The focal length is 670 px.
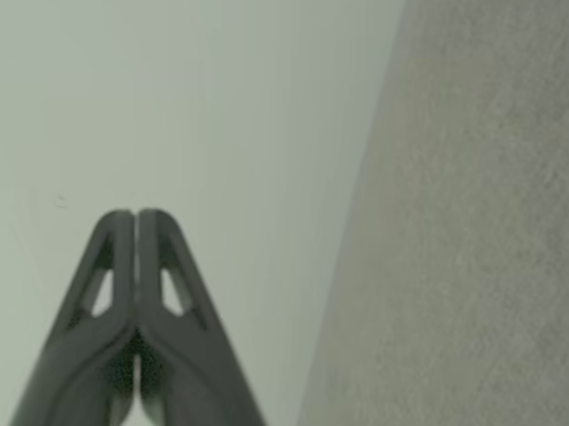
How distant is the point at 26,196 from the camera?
0.672 meters

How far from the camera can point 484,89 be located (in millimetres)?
297

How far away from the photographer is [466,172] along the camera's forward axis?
31.2 cm

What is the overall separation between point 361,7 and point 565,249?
40.3 cm

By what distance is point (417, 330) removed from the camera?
1.182ft

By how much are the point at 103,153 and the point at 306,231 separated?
240 mm

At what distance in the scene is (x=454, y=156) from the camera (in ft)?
1.059

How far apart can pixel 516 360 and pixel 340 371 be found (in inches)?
9.51

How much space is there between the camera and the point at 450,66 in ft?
1.088

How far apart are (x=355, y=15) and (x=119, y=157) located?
26.0 cm

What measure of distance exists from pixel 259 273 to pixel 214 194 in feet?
0.403

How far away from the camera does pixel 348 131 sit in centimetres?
67.5

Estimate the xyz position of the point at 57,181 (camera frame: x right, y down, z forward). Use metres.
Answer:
(-0.236, -0.033, 0.666)

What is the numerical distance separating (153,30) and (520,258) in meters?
0.412

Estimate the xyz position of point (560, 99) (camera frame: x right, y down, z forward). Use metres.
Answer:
(0.091, -0.039, 0.247)

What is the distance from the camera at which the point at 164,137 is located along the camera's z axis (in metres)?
0.651

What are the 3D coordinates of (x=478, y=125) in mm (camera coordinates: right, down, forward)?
(79, -37, 300)

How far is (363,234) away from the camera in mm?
457
